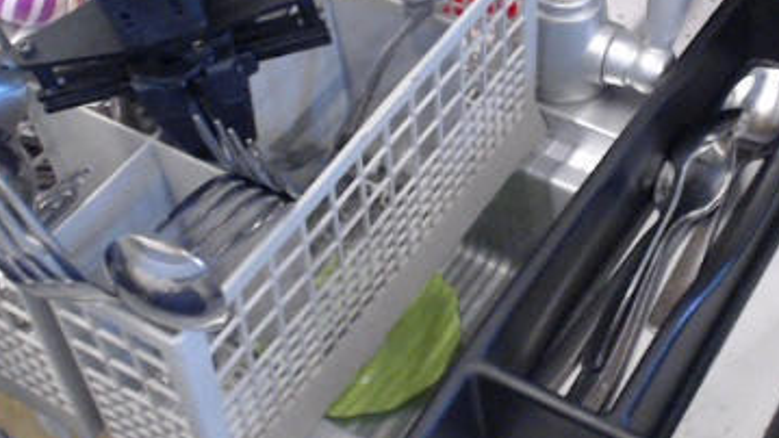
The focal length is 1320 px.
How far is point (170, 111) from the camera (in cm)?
45.8
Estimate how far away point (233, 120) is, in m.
0.471
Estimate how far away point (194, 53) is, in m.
0.455
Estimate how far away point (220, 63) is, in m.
0.448
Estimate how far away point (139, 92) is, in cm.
44.6
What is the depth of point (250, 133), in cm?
48.0
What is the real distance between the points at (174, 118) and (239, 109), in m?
0.022
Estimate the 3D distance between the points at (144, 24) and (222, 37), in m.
0.029
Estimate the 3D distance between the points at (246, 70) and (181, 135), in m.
0.039
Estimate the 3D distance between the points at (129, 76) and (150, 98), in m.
0.010
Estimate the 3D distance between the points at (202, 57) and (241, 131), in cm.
3.6
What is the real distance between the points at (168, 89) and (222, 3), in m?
0.036
